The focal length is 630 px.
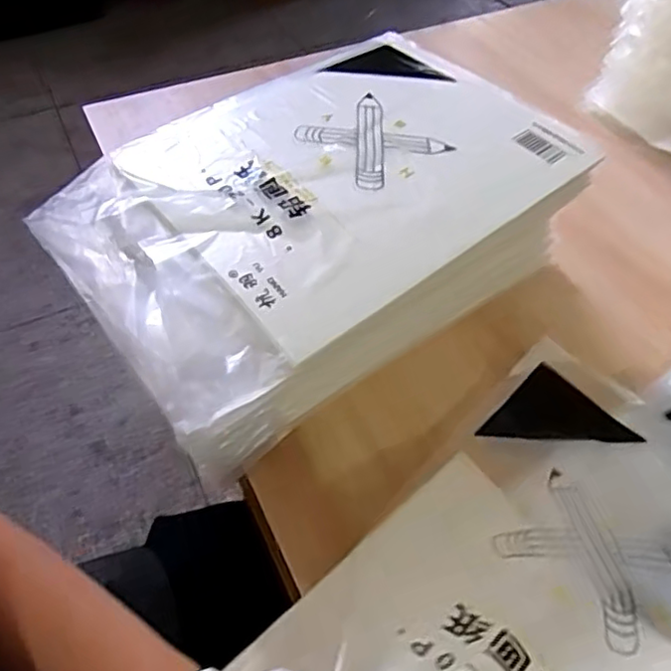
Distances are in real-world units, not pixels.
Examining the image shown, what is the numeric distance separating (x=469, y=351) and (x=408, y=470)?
14.5cm

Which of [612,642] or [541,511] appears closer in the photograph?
[612,642]

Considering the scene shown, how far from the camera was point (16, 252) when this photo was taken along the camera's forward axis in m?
1.569

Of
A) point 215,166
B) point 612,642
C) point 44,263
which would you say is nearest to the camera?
point 612,642

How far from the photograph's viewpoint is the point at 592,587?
1.598ft

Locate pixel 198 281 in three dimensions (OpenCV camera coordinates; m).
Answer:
(-0.103, -0.041, 0.458)

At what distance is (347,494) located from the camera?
567 millimetres

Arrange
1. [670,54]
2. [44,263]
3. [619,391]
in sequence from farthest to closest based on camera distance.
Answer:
[44,263], [670,54], [619,391]

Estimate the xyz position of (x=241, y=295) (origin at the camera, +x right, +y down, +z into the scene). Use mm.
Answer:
(-70, -30, 456)

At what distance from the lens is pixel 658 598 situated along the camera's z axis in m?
0.510

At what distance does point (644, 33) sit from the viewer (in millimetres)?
834

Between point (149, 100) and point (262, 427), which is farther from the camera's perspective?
point (149, 100)

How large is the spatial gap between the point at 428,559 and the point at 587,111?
2.416 feet

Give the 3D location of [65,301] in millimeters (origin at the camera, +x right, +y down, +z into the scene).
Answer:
(-690, -86, 1539)

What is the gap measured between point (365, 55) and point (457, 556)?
0.494 m

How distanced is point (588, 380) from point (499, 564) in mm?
213

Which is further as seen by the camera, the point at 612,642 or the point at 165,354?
the point at 612,642

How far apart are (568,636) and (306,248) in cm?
30.7

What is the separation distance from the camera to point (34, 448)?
1371 mm

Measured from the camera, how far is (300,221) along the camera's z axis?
1.646 feet

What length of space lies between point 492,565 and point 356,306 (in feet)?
0.670

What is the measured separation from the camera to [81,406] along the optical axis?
1429mm

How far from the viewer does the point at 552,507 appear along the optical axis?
543mm
